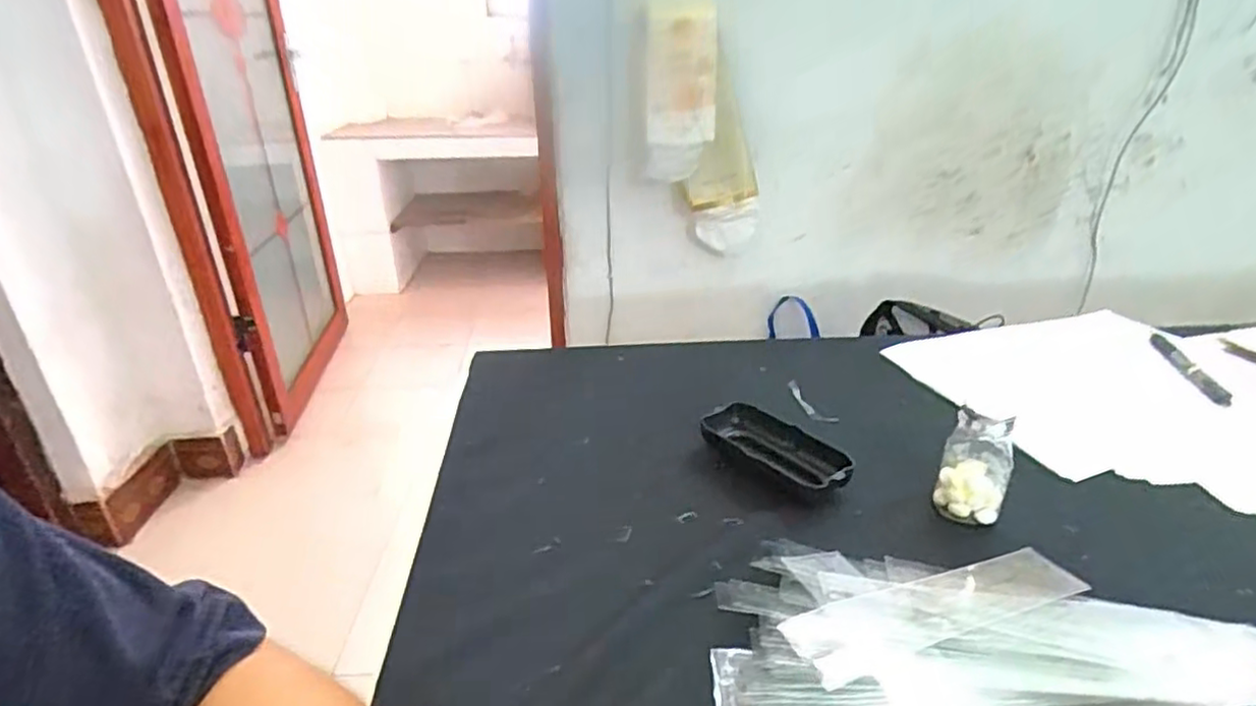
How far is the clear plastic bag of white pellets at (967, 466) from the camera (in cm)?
43.2
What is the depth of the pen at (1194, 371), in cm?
59.9
